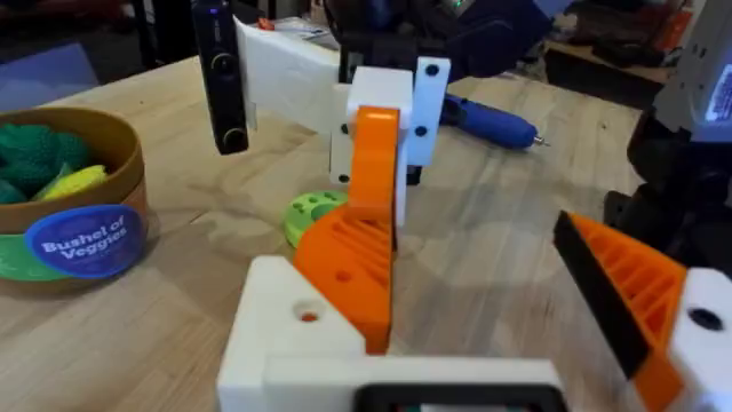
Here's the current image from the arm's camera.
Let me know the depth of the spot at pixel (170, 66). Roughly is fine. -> 70cm
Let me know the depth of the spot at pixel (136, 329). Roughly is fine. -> 31cm
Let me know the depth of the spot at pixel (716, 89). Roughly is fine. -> 32cm
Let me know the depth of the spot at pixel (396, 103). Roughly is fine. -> 19cm
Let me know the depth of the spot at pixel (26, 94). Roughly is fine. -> 129cm
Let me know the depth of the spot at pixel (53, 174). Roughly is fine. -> 33cm
